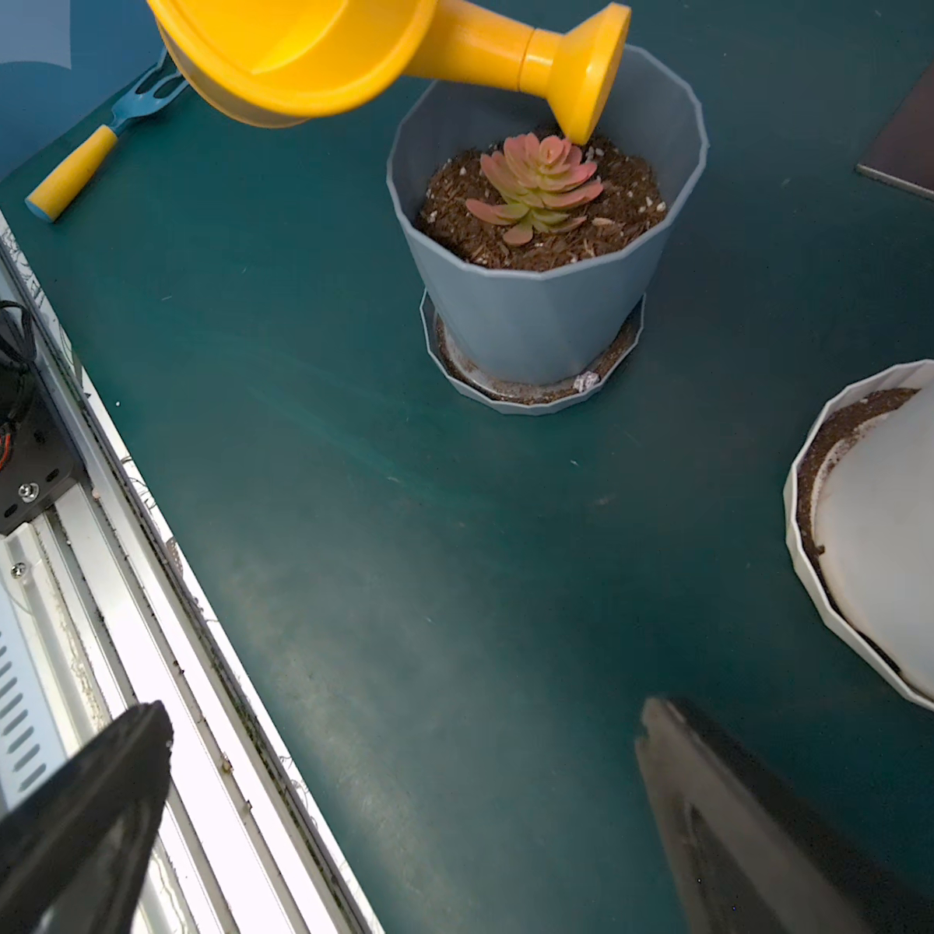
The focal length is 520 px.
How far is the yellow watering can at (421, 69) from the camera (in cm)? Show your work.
Real size: about 15.2 cm
Edge pixels: (174, 62), (616, 75)
Size in the image = sqrt((616 - 174)^2 + (75 - 62)^2) = 442 px
Distance from the camera = focal length * real size / size in the image = 520 * 15.2 / 442 = 17.9 cm
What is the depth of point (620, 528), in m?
0.29
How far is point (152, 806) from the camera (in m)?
0.09
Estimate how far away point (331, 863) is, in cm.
26.1
